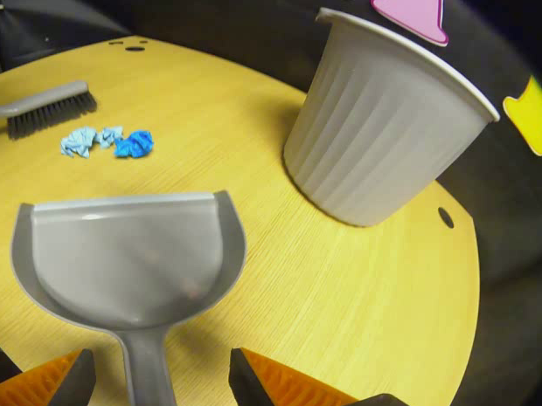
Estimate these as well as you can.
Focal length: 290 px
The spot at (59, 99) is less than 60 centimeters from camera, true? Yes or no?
Yes
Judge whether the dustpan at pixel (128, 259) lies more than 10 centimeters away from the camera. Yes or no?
Yes
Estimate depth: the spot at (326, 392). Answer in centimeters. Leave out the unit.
9.5
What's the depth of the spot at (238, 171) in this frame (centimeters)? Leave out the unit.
35.8
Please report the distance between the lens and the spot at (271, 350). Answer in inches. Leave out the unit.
8.6
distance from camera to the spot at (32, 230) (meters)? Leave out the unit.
0.188
